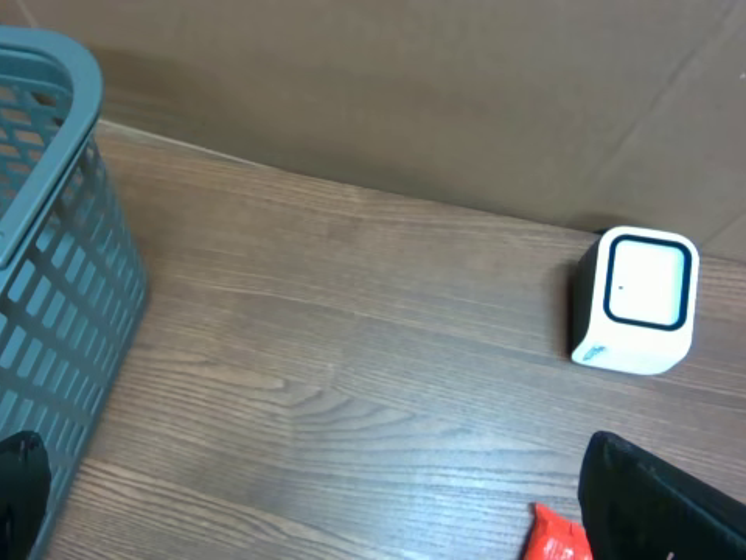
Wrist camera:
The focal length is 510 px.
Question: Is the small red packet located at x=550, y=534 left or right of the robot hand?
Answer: Right, judging by the image.

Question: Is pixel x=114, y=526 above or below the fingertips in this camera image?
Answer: Pixel x=114, y=526 appears below the fingertips in the camera image.

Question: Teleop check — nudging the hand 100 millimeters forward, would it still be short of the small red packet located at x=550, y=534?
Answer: Yes

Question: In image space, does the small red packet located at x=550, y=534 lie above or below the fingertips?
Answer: In the picture, the small red packet located at x=550, y=534 is below the fingertips.

